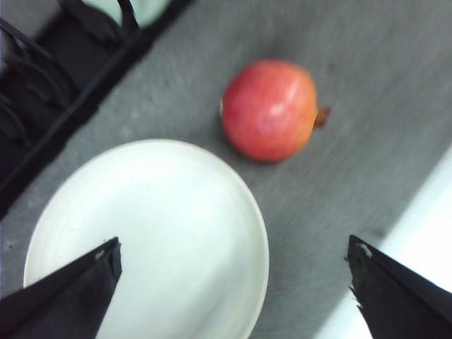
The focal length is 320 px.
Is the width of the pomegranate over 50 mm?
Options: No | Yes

Yes

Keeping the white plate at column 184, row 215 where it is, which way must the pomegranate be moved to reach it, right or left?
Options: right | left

left

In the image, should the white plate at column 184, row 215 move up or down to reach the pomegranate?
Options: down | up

up

